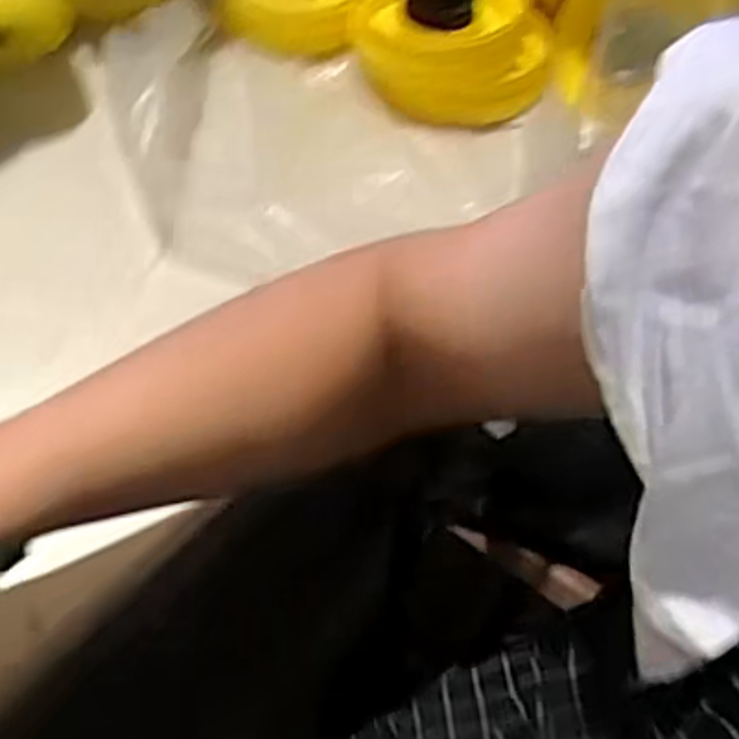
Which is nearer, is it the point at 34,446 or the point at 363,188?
the point at 34,446

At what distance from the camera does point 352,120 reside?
0.882 metres

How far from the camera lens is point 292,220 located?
717mm

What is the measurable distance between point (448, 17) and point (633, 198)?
629 millimetres

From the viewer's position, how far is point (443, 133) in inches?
33.97

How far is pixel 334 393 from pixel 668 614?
186 millimetres

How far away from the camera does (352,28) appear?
0.925 meters

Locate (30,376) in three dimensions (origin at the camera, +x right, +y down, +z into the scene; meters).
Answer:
(-0.222, 0.005, 0.685)

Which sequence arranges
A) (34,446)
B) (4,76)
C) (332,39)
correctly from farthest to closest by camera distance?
(332,39), (4,76), (34,446)

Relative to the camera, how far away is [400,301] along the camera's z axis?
1.476 feet

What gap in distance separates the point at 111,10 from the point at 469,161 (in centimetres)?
34.3

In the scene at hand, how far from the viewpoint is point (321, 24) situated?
92.2 cm

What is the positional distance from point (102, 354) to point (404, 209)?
248 mm

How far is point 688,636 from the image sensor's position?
12.38 inches

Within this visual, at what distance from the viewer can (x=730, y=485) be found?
0.280 meters

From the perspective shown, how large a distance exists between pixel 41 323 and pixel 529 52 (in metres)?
0.456

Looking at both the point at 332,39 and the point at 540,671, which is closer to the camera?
the point at 540,671

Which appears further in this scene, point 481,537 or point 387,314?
point 481,537

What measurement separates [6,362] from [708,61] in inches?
20.18

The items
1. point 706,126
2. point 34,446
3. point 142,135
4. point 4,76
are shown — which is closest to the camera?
point 706,126

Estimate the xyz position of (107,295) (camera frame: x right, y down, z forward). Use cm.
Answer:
(-17.4, -4.9, 69.9)

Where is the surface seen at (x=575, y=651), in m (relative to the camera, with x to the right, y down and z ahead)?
(0.089, 0.122, 0.475)

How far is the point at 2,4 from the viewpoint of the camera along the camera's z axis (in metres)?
0.735
